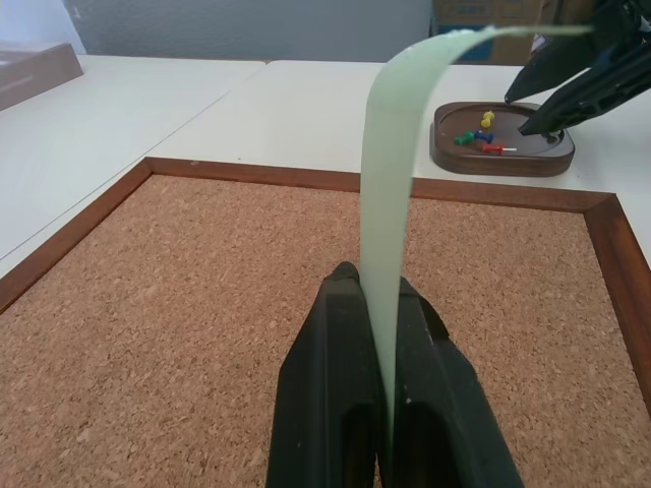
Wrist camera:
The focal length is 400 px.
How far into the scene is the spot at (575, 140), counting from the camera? about 0.28 m
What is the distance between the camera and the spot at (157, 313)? about 0.17 m
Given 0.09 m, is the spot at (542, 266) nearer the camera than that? no
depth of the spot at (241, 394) about 0.14 m
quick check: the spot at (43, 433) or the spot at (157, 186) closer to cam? the spot at (43, 433)
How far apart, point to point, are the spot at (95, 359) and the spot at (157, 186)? about 0.13 m
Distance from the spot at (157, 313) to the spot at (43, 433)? about 0.06 m
